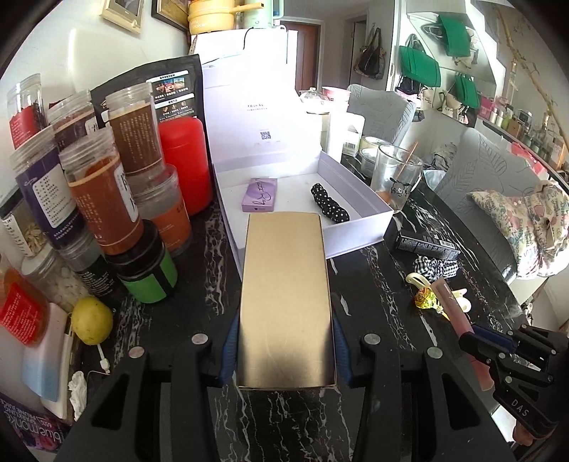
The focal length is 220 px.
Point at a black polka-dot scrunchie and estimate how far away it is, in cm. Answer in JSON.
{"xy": [330, 207], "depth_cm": 33.3}
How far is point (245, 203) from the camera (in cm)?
34.0
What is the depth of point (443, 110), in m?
1.549
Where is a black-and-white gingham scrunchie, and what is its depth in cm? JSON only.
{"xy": [433, 268], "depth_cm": 24.7}
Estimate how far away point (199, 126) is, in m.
0.279
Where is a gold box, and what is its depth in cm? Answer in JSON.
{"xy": [285, 350], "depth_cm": 8.9}
